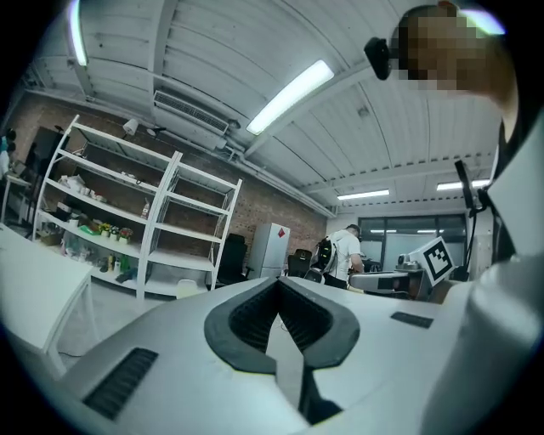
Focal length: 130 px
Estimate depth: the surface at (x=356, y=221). 4.106 metres or so.
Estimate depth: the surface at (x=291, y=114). 1.329 metres or so.
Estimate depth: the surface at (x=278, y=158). 2.651 metres or so.
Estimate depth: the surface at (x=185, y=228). 1.989 metres or so.
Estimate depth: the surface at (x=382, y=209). 3.477 metres or so.
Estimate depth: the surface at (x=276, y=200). 3.299 metres or so.
